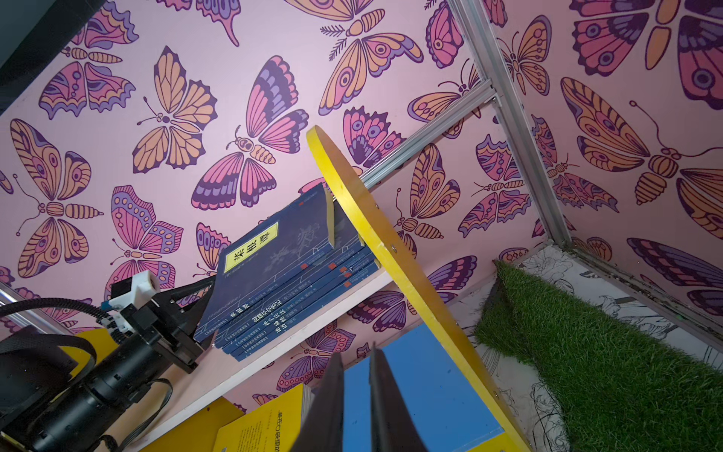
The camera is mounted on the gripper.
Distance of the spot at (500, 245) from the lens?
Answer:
About 669 mm
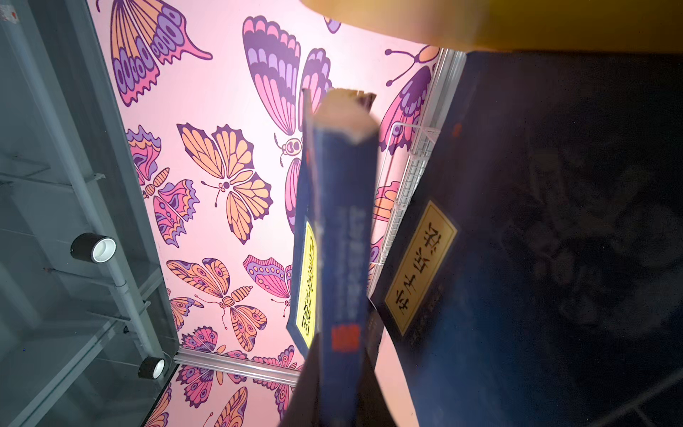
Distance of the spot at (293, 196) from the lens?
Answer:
About 483 mm
